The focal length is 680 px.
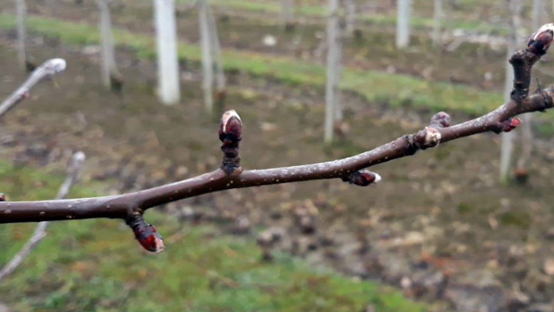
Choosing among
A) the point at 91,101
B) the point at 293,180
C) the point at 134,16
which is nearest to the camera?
the point at 293,180

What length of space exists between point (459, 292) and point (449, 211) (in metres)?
1.58

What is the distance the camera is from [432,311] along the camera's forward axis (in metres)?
5.50

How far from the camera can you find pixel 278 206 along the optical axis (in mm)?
7492

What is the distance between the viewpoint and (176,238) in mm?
6777

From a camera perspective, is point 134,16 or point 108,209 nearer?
point 108,209

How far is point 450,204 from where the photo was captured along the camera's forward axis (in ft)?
24.2

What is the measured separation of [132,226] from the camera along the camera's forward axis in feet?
3.58

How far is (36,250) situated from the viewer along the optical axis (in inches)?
251

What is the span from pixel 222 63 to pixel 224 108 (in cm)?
266

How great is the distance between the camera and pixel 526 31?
38.4ft

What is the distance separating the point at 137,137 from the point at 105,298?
157 inches

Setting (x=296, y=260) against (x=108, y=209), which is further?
(x=296, y=260)

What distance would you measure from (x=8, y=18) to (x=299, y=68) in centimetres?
730

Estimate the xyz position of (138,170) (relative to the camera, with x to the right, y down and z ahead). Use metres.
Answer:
(-1.66, 0.17, 8.43)

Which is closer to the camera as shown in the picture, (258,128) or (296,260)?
(296,260)

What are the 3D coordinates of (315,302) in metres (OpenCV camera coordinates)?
(0.33, 1.21, 5.70)

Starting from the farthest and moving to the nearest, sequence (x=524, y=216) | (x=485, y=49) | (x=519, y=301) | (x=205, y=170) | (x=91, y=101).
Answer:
(x=485, y=49)
(x=91, y=101)
(x=205, y=170)
(x=524, y=216)
(x=519, y=301)

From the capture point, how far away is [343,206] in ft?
24.5

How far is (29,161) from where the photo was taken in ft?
27.8

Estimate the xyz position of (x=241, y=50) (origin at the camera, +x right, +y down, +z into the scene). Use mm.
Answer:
(-736, -2237, 14367)

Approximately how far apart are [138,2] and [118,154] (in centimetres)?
1213

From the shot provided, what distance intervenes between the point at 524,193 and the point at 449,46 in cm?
665
